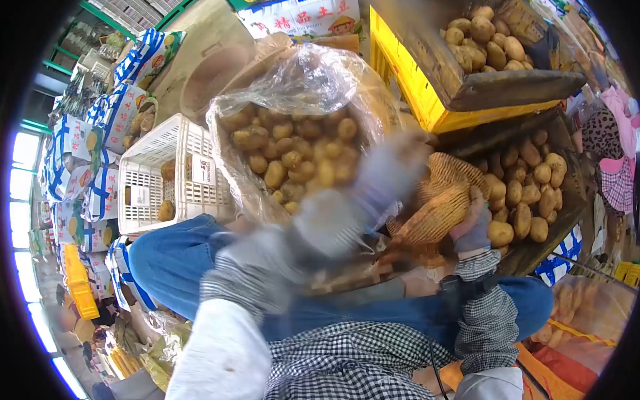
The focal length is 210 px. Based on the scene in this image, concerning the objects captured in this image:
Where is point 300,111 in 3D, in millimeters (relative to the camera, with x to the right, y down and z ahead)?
(-55, -243, 543)

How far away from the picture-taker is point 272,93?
52.4cm

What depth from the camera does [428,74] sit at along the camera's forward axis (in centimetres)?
30.6

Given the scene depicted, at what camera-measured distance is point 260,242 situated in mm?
234

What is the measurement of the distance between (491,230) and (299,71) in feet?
2.436

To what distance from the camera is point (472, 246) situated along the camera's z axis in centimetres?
26.5

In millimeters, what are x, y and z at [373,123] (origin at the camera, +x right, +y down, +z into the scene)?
(114, -167, 425)

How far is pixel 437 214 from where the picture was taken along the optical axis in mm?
326

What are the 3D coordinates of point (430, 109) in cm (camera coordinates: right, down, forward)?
(23.9, -19.8, 37.8)

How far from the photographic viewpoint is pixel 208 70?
79.4 cm

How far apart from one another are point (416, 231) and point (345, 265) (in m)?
0.323

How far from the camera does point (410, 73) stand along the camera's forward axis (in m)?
0.412

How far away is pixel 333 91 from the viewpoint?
1.666ft

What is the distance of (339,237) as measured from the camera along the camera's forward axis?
228 mm

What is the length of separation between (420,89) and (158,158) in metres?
1.084

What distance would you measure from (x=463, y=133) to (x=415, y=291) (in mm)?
486
